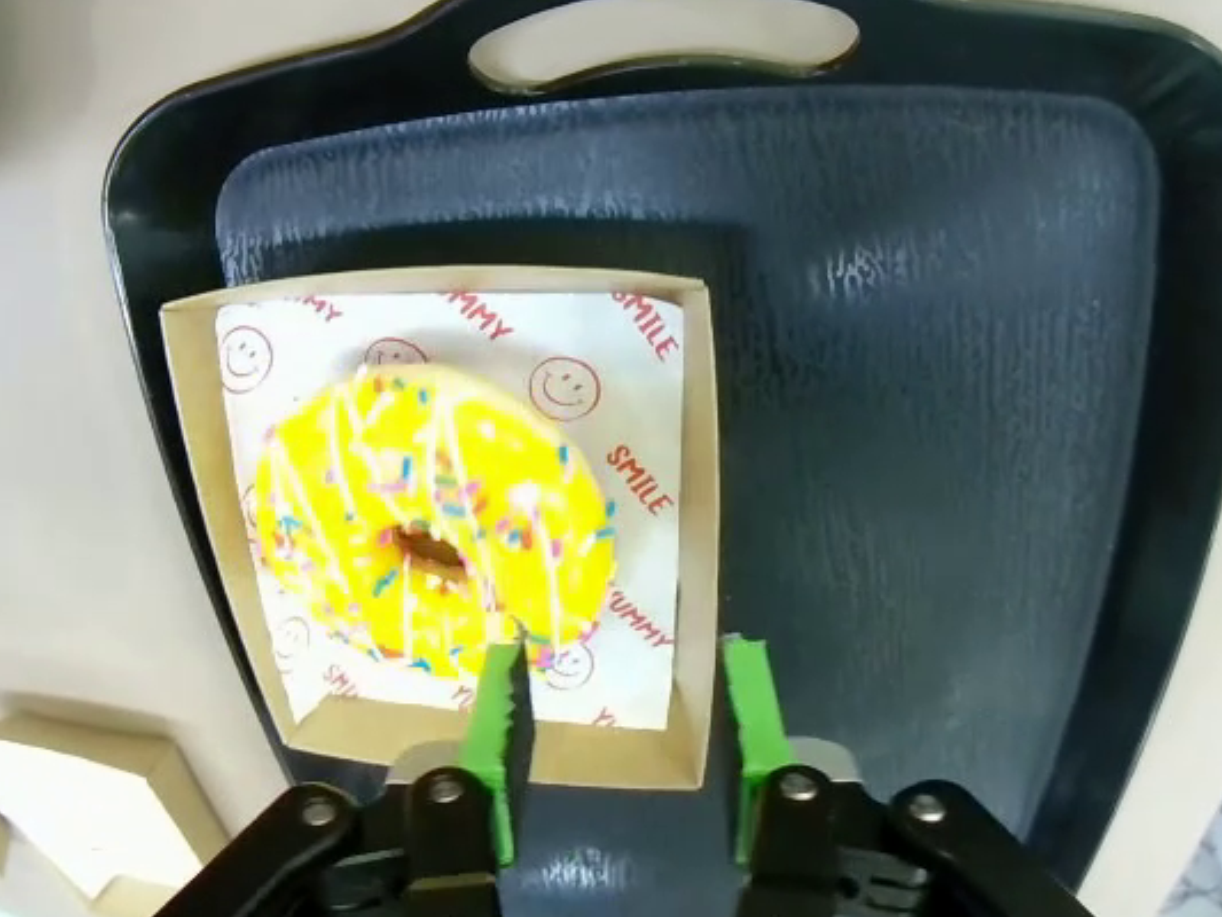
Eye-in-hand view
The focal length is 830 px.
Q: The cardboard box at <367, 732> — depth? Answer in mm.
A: 241
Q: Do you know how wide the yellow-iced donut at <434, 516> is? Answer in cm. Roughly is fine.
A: 9
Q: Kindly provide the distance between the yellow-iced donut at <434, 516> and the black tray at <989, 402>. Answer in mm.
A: 143
